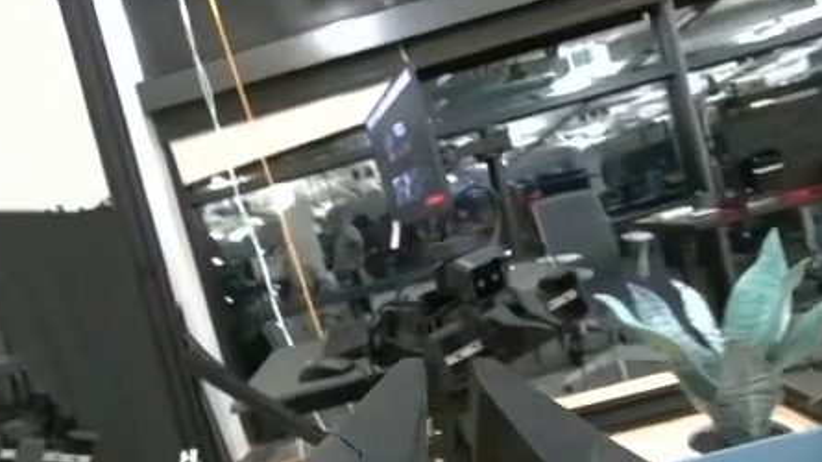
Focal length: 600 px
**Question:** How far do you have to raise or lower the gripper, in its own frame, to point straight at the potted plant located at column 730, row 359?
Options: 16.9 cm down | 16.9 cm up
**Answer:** 16.9 cm down

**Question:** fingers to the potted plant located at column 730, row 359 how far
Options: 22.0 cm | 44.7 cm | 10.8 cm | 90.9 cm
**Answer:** 44.7 cm

